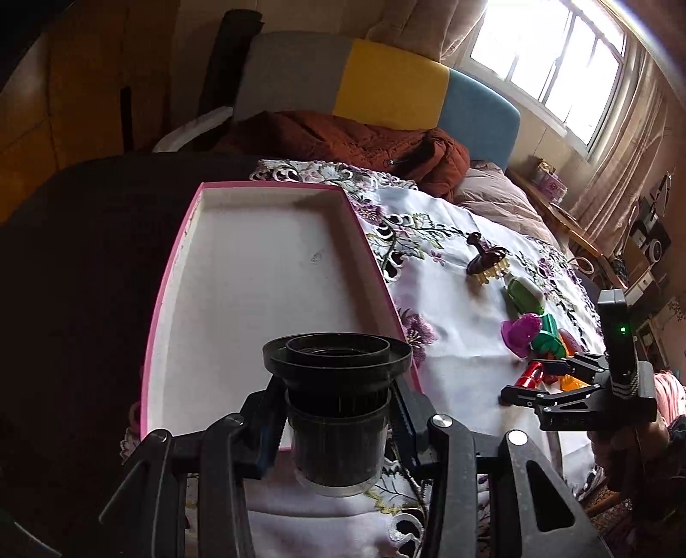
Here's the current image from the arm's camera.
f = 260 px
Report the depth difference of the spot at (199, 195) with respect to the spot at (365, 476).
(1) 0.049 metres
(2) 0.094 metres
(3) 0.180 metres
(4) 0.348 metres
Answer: 3
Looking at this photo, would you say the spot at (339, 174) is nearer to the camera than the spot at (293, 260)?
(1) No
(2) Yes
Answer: 1
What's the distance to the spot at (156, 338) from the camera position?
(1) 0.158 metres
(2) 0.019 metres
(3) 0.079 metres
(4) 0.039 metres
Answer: 1
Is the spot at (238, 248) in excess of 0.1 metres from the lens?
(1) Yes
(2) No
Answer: 1
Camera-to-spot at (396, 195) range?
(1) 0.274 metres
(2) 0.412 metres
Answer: 2
